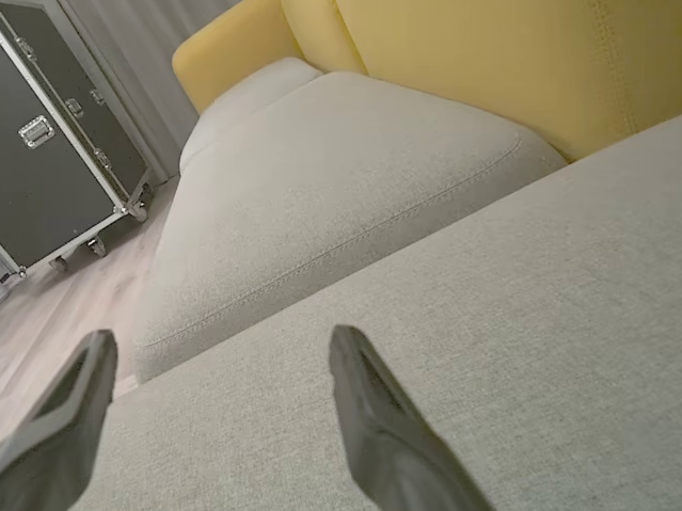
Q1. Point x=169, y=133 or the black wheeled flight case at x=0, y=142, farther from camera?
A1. Point x=169, y=133.

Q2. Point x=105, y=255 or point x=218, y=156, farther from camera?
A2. Point x=105, y=255.

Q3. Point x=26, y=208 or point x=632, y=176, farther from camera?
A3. Point x=26, y=208.

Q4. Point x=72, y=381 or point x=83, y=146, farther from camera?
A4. Point x=83, y=146.

